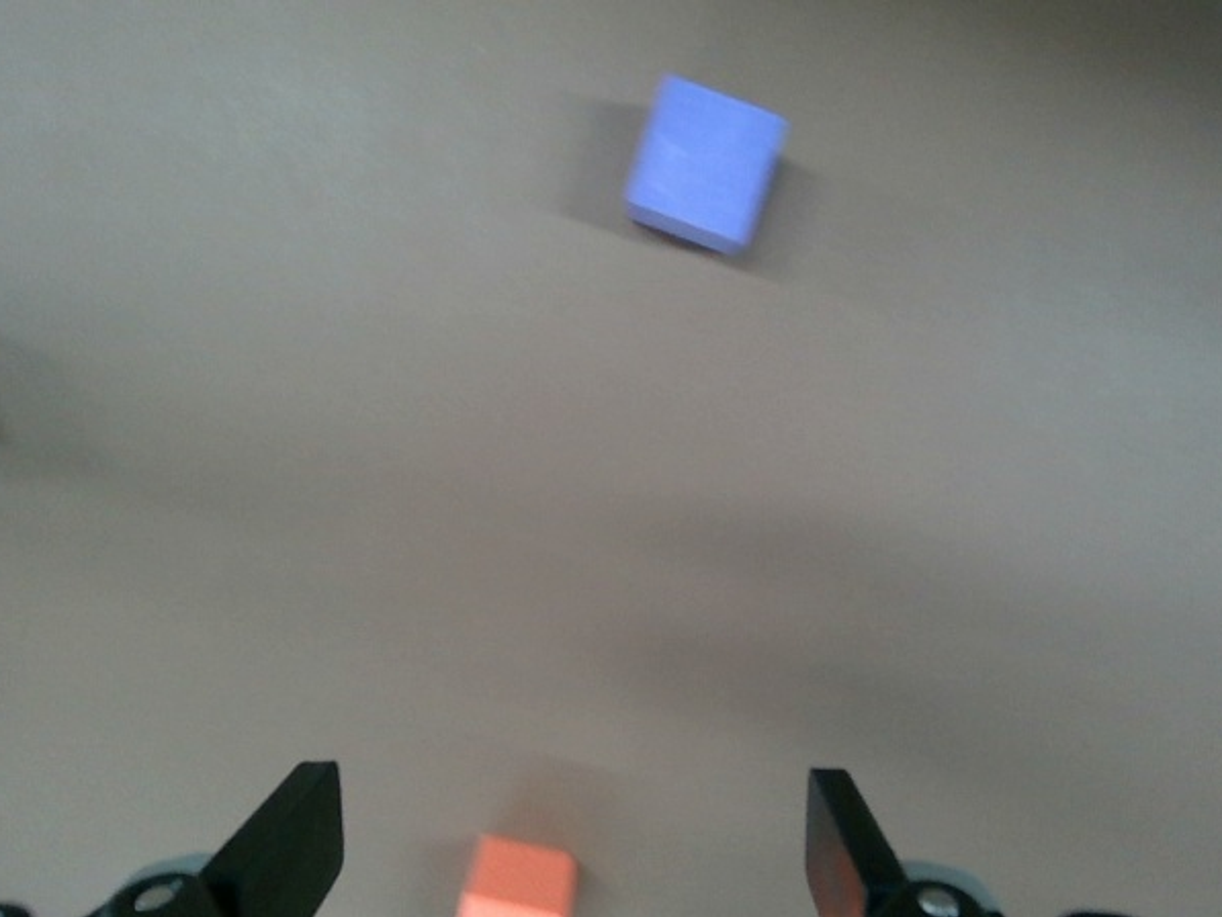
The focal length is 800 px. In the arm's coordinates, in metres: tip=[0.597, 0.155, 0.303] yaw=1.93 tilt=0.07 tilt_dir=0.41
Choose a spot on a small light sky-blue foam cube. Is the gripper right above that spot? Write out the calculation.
Small light sky-blue foam cube: at (707, 152)
Where the gripper would land: (607, 501)
Gap right in the picture ≈ 0.051 m
Gap up in the picture ≈ 0.178 m
Picture right, in the arm's axes = (cos(yaw), sin(yaw)) = (cos(1.93), sin(1.93)) = (-0.352, 0.936)
Picture up, in the arm's axes = (-sin(yaw), cos(yaw)) = (-0.936, -0.352)
Move = gap right × picture right + gap up × picture up = 0.051 × (-0.352, 0.936) + 0.178 × (-0.936, -0.352) = (-0.185, -0.015) m
Goal = tip + move = (0.597, 0.155) + (-0.185, -0.015) = (0.412, 0.140) m
Distance to move = √((-0.185)² + (-0.015)²) = 0.186 m
Lined up (within 0.02 m)? 0.186 ≥ 0.02, so no
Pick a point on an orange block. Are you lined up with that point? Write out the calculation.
Orange block: at (516, 901)
Where the gripper would land: (607, 501)
Gap right in the picture ≈ -0.057 m
Gap up in the picture ≈ -0.234 m
Picture right, in the arm's axes = (cos(yaw), sin(yaw)) = (cos(1.93), sin(1.93)) = (-0.352, 0.936)
Picture up, in the arm's axes = (-sin(yaw), cos(yaw)) = (-0.936, -0.352)
Move = gap right × picture right + gap up × picture up = -0.057 × (-0.352, 0.936) + (-0.234) × (-0.936, -0.352) = (0.239, 0.029) m
Goal = tip + move = (0.597, 0.155) + (0.239, 0.029) = (0.836, 0.184) m
Distance to move = √(0.239² + 0.029²) = 0.241 m
Lined up (within 0.02 m)? 0.241 ≥ 0.02, so no
